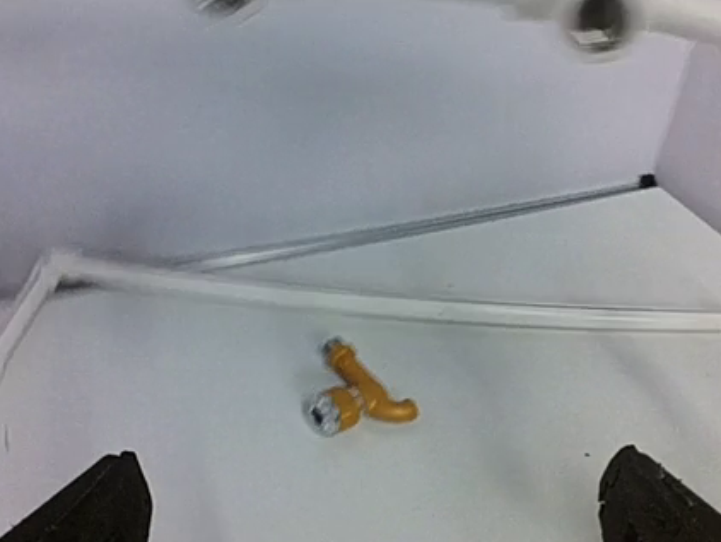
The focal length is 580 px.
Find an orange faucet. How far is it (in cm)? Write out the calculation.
Position in the image: (334, 411)
Opposite edges: (323, 434), (373, 377)
Apparent span = sqrt((373 - 323)^2 + (434 - 377)^2) = 76 px
Physical span: about 6.6 cm
Distance = focal length * physical span / apparent span = 580 * 6.6 / 76 = 50.4 cm
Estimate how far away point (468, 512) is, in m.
0.41
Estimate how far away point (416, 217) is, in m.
0.78
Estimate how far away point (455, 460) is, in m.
0.46
